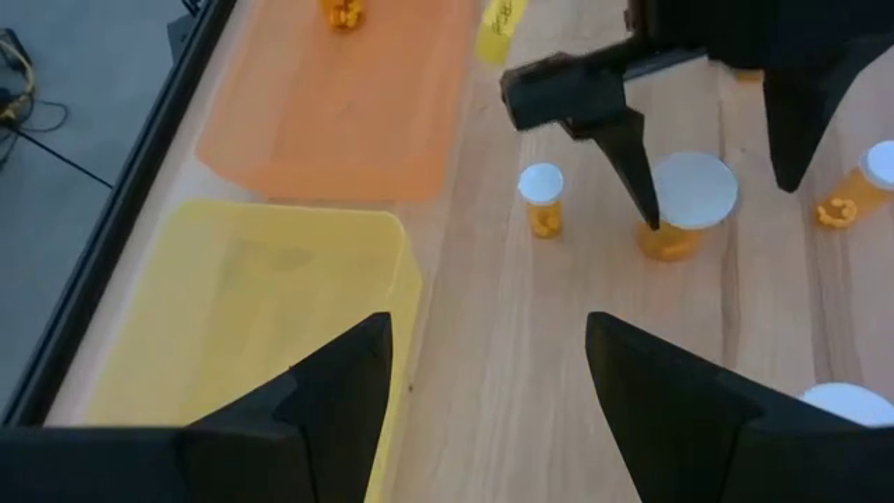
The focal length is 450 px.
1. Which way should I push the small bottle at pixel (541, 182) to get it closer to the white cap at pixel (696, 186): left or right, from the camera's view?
Right.
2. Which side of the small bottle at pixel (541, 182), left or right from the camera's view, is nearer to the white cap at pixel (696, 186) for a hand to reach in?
Right.
